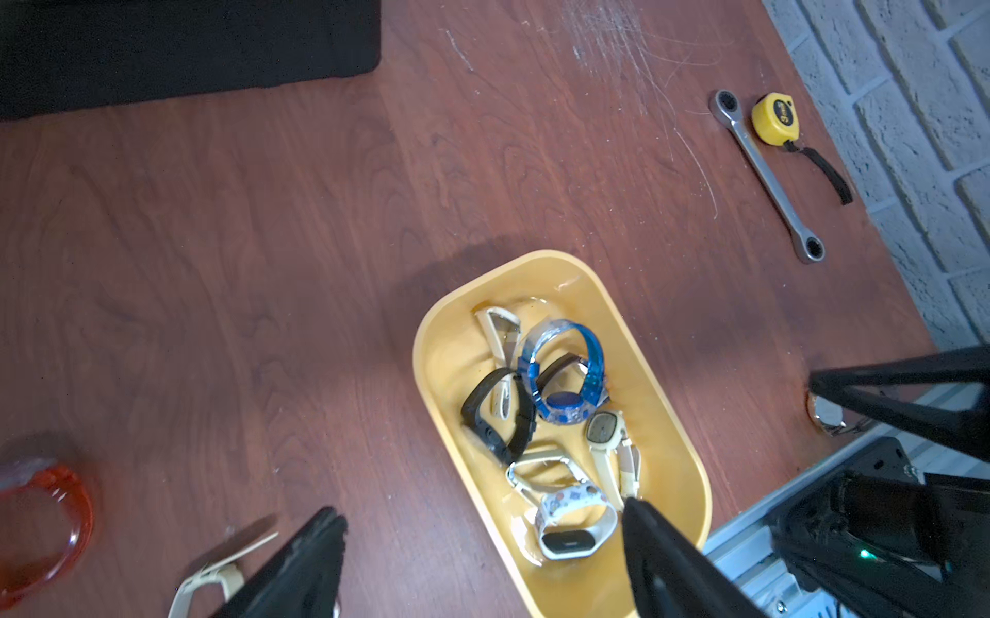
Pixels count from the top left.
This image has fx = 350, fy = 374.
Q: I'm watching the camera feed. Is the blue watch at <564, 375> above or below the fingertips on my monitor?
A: above
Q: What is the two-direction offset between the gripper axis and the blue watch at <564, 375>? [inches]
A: 2.7 inches right / 3.8 inches down
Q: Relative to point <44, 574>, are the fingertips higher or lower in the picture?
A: higher
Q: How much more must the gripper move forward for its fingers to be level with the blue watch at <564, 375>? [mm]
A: ~193 millimetres
